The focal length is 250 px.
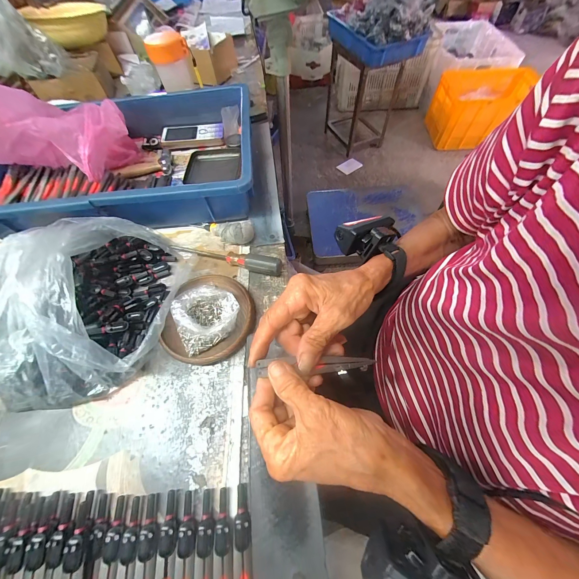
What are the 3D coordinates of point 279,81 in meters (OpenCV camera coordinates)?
(-0.025, -0.542, 0.642)

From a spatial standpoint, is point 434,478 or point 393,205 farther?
point 393,205

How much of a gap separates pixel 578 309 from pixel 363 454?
0.148 m

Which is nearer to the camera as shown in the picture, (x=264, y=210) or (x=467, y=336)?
(x=467, y=336)

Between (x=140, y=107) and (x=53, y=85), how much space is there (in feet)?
0.951

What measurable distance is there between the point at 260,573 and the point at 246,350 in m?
0.184

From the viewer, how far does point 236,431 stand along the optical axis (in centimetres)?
25.6

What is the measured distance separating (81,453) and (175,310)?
0.170m

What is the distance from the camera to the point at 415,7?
0.915 meters

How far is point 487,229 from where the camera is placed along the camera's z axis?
254mm

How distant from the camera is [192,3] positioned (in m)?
0.938

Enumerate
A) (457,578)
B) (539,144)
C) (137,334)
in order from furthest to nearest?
(137,334), (539,144), (457,578)

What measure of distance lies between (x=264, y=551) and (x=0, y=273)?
38.0cm

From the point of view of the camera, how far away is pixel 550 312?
15.4 cm

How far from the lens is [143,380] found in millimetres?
289

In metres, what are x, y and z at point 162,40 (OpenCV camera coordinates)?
(-0.237, -0.464, 0.458)

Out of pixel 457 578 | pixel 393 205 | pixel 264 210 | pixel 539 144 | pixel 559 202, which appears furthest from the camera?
pixel 393 205

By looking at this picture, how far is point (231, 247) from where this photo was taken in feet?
1.237

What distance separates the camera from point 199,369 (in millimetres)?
288

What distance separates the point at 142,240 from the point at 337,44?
1.546 meters

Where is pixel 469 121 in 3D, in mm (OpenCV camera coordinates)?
(964, -902, 1319)

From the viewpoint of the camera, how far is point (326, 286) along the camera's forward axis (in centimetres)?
21.1

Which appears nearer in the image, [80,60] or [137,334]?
[137,334]
